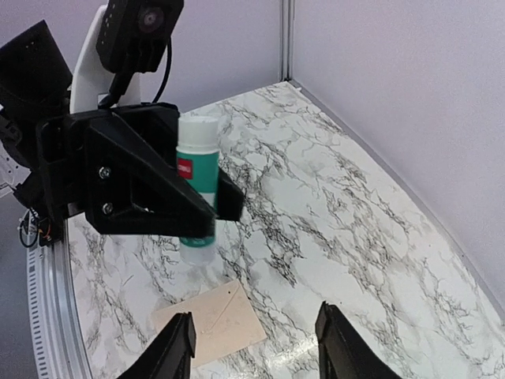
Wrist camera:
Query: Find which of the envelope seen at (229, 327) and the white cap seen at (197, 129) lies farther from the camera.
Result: The envelope
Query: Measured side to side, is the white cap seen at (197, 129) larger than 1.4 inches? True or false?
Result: False
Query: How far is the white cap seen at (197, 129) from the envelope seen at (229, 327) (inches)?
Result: About 14.5 inches
